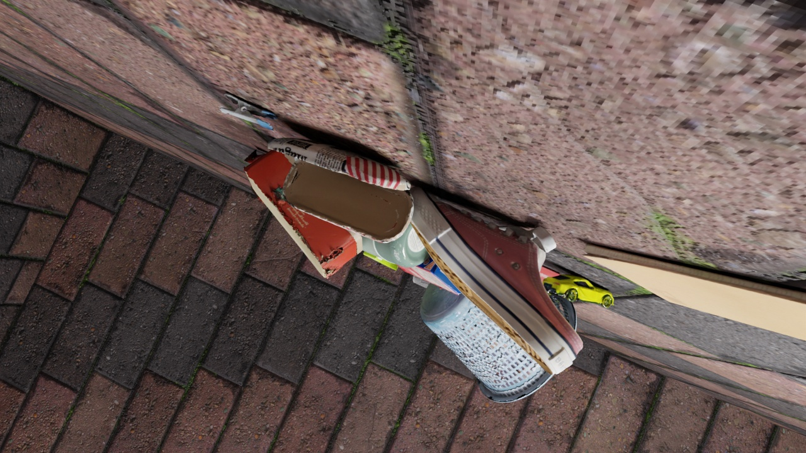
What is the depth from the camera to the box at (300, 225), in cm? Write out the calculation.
Edges: (252, 153), (345, 263)
Real size across the view ≈ 18.6 cm
Size in pixels = √((345 − 252)² + (263 − 153)²) = 144 px
Focal length ≈ 580 px
Distance = focal length × real size ÷ size in pixels = 580 × 18.6 ÷ 144 = 74.9 cm
